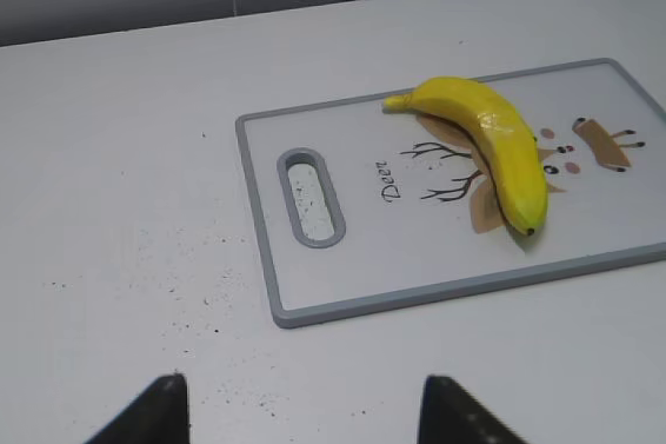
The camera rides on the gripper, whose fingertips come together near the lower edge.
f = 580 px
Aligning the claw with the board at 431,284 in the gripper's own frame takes 9 centimeters right and 8 centimeters down.
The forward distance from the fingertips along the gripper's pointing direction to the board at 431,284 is 27 centimeters.
